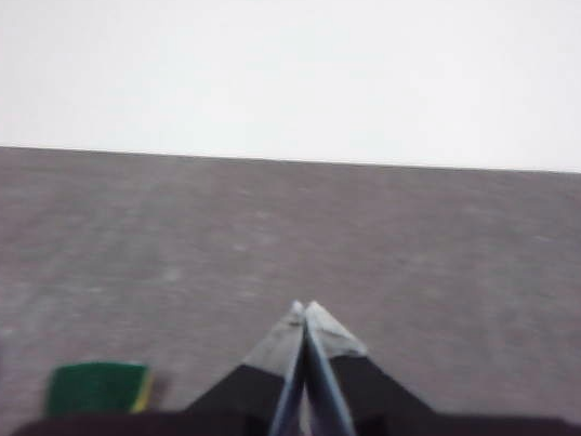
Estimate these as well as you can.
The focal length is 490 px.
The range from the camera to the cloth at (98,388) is 13.8 inches.
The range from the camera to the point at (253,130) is 31.9 inches.
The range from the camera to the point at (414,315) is 18.8 inches.
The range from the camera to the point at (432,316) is 18.7 inches.
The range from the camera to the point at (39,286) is 20.0 inches.
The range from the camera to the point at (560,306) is 19.4 inches.
